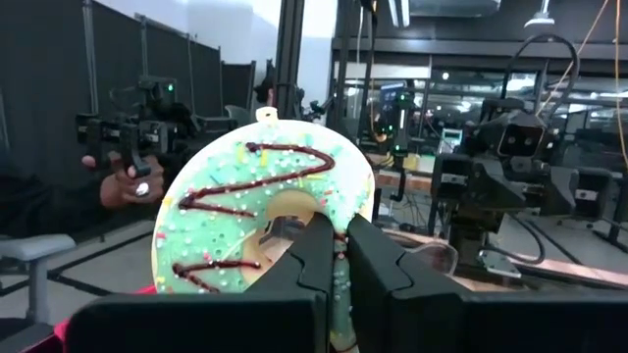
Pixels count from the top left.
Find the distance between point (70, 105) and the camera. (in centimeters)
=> 217.8
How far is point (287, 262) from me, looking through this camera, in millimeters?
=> 69
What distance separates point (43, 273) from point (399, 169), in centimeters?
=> 142.4
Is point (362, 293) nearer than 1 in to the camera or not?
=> No.
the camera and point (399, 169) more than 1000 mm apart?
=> Yes.
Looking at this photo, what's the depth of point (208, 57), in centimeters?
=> 358.1
